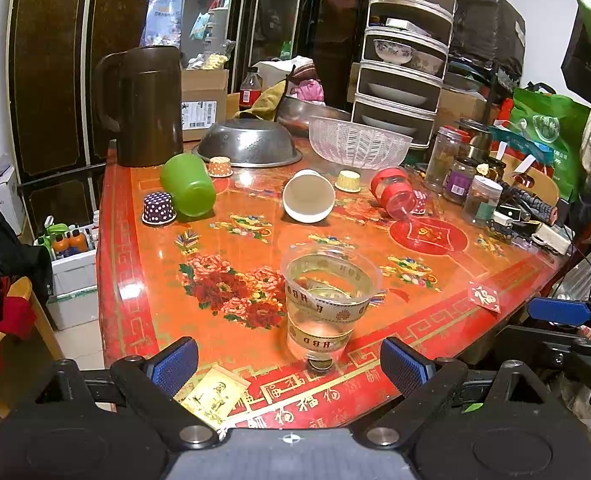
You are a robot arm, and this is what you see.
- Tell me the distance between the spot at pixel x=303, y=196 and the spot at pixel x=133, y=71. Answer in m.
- 0.443 m
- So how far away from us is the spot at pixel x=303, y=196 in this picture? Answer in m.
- 0.444 m
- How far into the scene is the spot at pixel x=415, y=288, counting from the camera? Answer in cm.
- 36.2 cm
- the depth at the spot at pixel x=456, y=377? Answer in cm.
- 8.1 cm
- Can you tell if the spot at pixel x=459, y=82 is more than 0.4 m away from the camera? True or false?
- true
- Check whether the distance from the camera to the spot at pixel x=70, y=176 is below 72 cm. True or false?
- false
